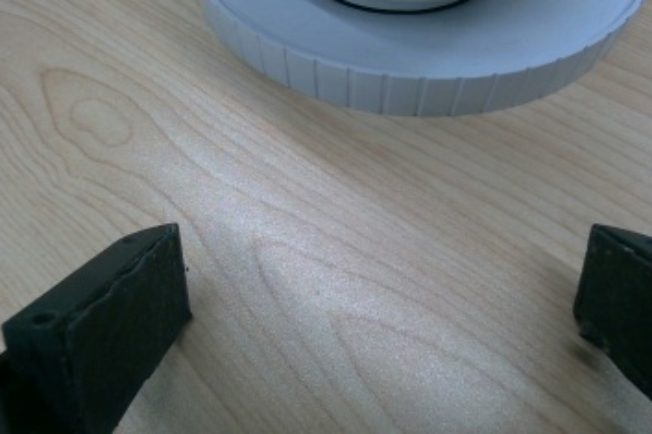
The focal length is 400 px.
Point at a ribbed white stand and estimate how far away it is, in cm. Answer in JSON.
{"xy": [416, 74], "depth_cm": 11.0}
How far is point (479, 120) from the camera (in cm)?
12.1
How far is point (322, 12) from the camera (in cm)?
12.4
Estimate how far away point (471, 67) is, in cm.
11.2
